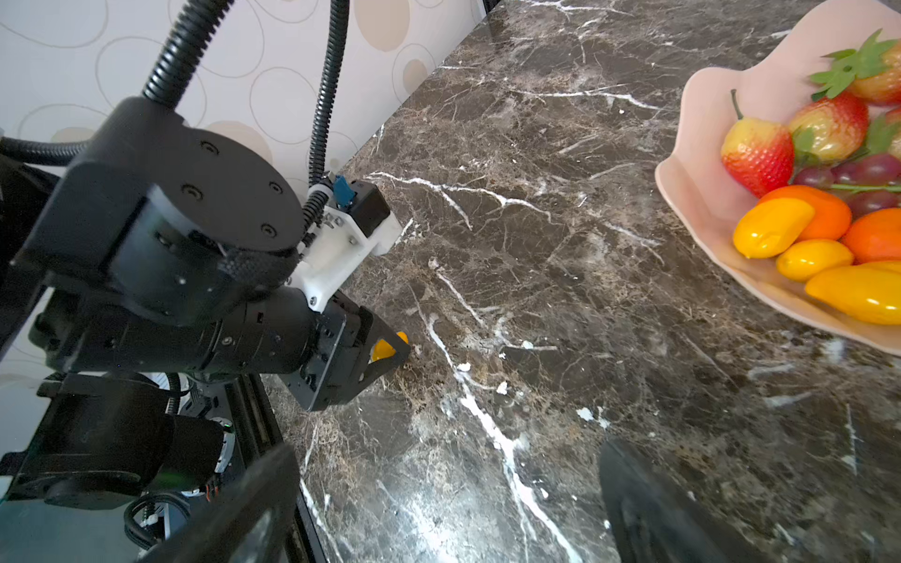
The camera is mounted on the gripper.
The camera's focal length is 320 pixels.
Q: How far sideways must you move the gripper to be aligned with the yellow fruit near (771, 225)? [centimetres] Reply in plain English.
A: Estimate: 19.3 centimetres right.
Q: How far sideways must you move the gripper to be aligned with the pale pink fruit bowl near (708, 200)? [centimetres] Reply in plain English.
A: Estimate: 19.2 centimetres right.
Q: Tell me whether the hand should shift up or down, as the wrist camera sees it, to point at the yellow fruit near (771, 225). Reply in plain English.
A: Up, in the image.
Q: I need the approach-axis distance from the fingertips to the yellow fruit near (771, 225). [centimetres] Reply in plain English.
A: Roughly 11.7 centimetres.
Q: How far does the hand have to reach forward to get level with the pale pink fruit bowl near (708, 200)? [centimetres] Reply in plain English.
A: Roughly 16.7 centimetres.
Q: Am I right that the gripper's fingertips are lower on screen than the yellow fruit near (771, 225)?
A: Yes.
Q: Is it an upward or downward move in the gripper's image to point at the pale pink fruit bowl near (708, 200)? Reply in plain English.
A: Up, in the image.
